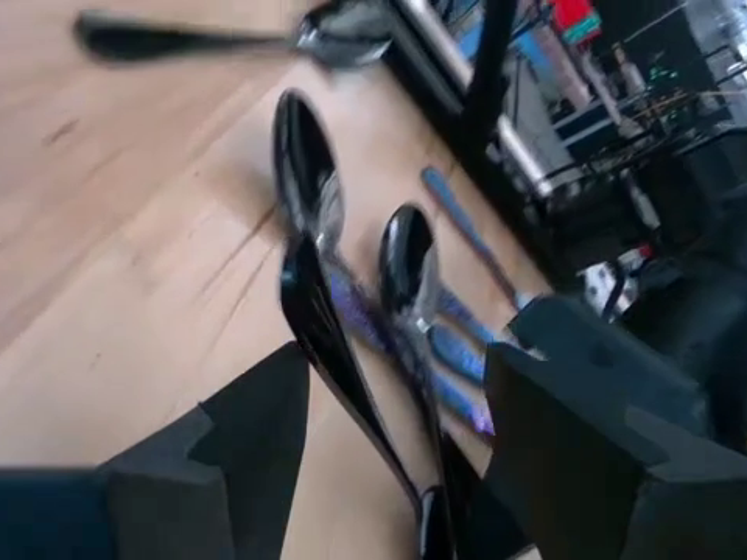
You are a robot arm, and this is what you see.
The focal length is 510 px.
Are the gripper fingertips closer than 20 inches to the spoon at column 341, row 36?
yes
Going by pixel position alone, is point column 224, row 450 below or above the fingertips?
below
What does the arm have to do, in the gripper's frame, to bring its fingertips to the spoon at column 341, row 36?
left: 0.7 inches; up: 3.3 inches; forward: 8.7 inches
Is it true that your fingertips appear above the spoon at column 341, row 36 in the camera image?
no
